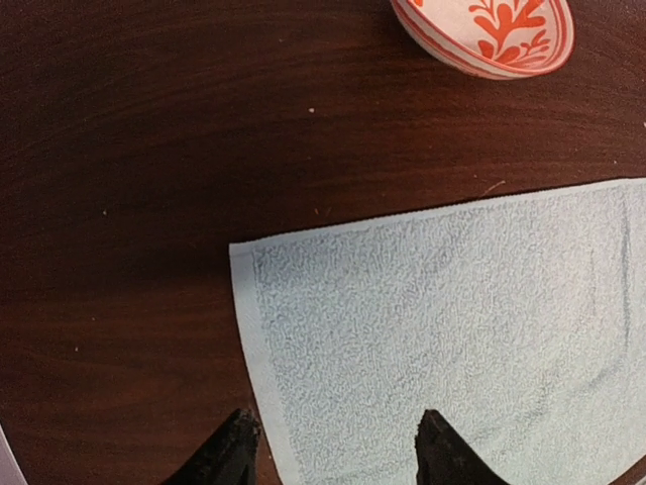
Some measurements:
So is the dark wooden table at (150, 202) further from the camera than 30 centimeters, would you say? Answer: No.
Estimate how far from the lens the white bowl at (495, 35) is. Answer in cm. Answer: 16.8 centimeters.
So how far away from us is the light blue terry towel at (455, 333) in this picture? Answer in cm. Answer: 18.8 centimeters.
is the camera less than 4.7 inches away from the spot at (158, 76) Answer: No.
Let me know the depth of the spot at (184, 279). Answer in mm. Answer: 171 millimeters.
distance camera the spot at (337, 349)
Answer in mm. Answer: 181 millimeters.
